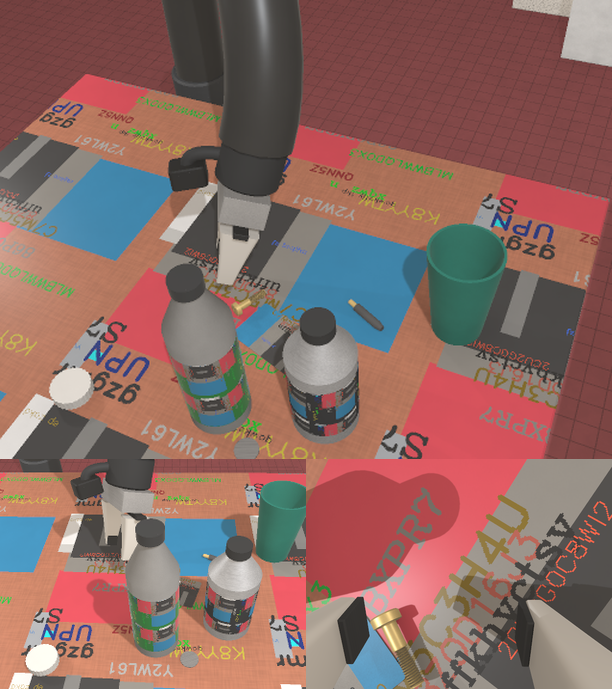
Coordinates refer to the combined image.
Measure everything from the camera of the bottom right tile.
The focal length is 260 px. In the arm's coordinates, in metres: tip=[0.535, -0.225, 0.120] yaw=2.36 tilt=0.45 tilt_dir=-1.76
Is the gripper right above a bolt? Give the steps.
Bolt: at (398, 644)
Where the gripper would land: (466, 605)
Gap right in the picture ≈ -0.032 m
Gap up in the picture ≈ -0.020 m
Picture right, in the arm's axes = (cos(yaw), sin(yaw)) = (cos(2.36), sin(2.36)) = (-0.710, 0.704)
Picture up, in the arm's axes = (-sin(yaw), cos(yaw)) = (-0.704, -0.710)
Move = gap right * picture right + gap up * picture up = -0.032 * (-0.710, 0.704) + (-0.020) * (-0.704, -0.710) = (0.037, -0.008) m
Goal = tip + move = (0.535, -0.225) + (0.037, -0.008) = (0.572, -0.233) m
Distance to move = sqrt(0.037^2 + (-0.008)^2) = 0.038 m
Lined up (within 0.02 m)? 0.038 >= 0.02, so no
